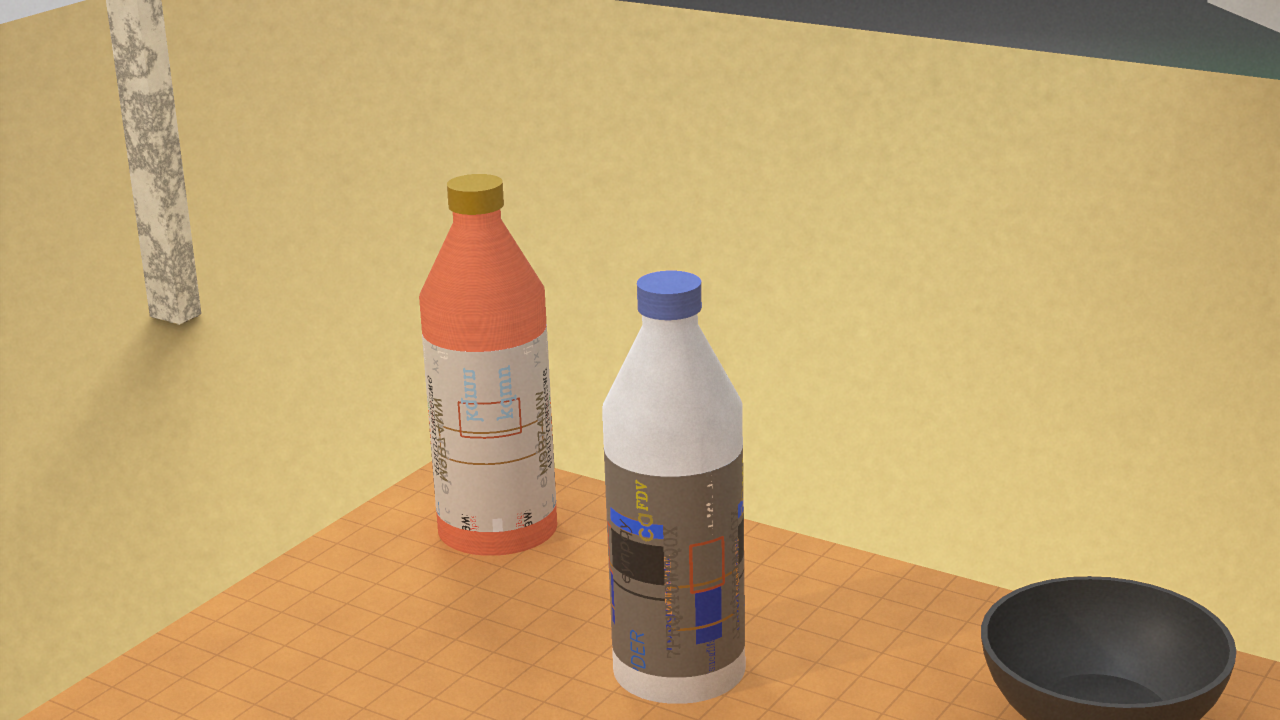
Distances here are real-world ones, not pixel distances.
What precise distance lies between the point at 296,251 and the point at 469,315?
3.153 metres

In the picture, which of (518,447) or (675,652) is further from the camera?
(518,447)

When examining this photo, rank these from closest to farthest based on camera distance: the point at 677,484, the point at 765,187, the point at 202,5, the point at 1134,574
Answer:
the point at 677,484, the point at 1134,574, the point at 765,187, the point at 202,5

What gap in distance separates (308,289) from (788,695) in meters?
3.066

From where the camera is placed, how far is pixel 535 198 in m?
4.412

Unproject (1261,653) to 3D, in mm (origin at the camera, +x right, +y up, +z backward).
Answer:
(816, -386, -2616)

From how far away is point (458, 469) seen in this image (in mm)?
1102

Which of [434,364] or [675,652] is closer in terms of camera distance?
[675,652]

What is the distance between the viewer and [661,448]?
0.921 metres

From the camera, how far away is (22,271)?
13.405 ft

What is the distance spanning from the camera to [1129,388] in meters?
3.392

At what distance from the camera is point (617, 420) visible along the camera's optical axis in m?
0.931

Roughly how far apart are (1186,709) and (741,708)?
0.211m

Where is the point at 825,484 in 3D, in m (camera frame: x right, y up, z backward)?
(0.289, -0.194, -3.099)

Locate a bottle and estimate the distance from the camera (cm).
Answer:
[674, 505], 93.2 cm

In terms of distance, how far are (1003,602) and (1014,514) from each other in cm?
206.1

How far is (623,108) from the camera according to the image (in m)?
5.041

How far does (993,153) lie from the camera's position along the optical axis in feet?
15.119
